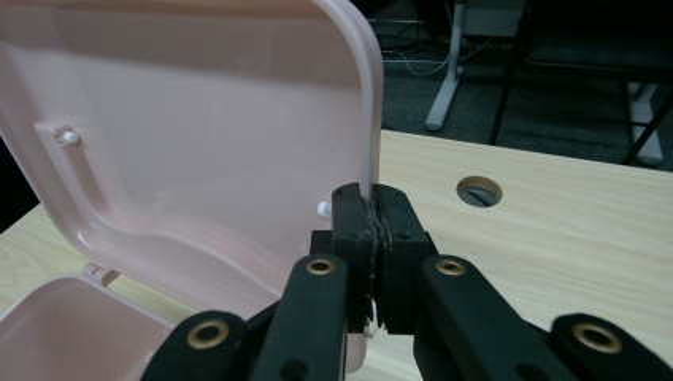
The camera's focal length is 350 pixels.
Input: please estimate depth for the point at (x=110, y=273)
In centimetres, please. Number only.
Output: 22.3
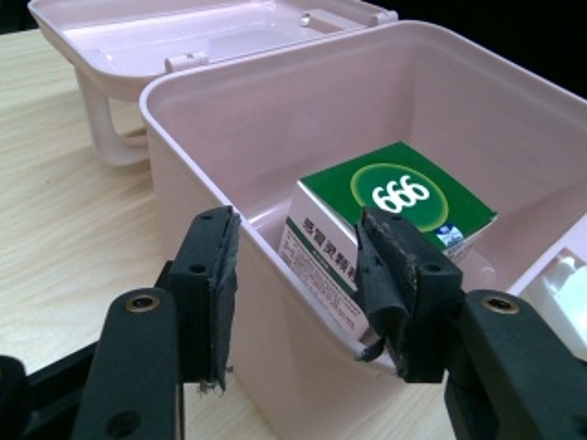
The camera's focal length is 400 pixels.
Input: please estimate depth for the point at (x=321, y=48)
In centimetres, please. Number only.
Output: 23.3
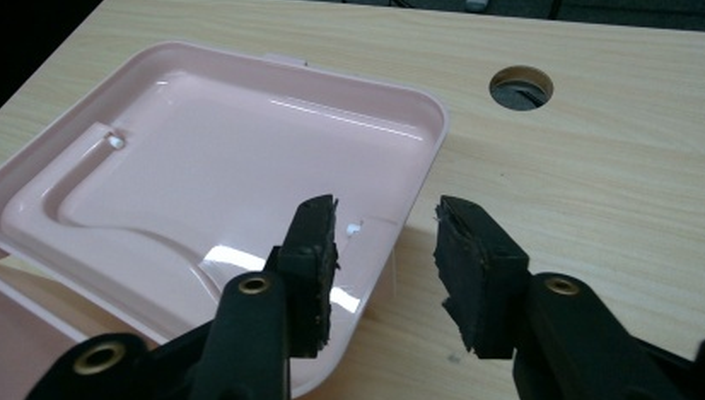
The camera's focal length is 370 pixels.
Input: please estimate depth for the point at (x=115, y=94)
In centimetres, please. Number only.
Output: 23.8
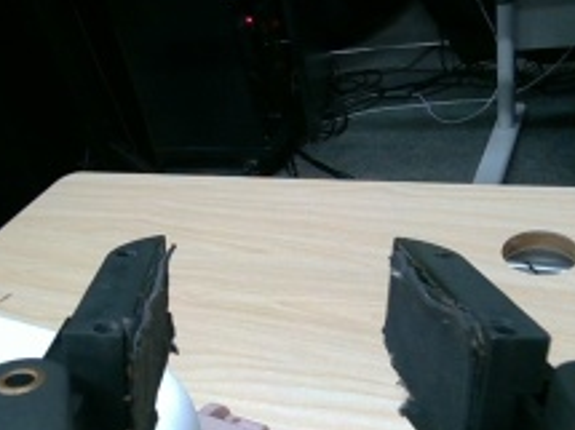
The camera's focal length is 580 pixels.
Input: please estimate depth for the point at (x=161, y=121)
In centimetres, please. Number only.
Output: 170.4
